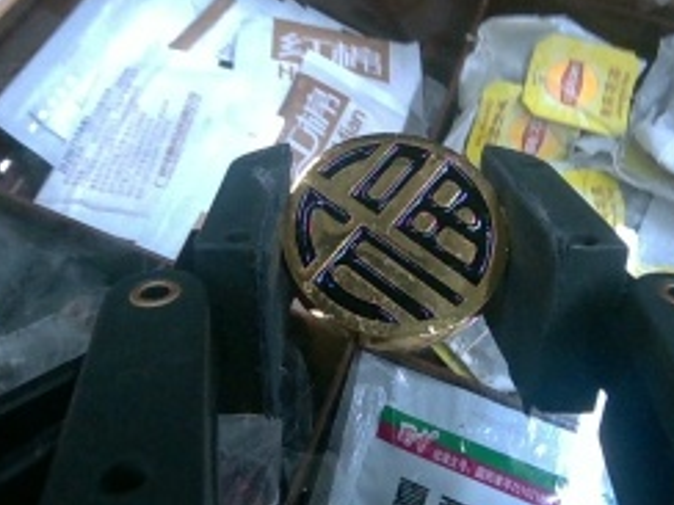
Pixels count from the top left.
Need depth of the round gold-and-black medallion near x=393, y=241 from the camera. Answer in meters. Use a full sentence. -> The round gold-and-black medallion near x=393, y=241 appears at a camera distance of 0.090 meters.
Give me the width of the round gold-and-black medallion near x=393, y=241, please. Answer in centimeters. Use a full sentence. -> The breadth of the round gold-and-black medallion near x=393, y=241 is about 3.3 centimeters.
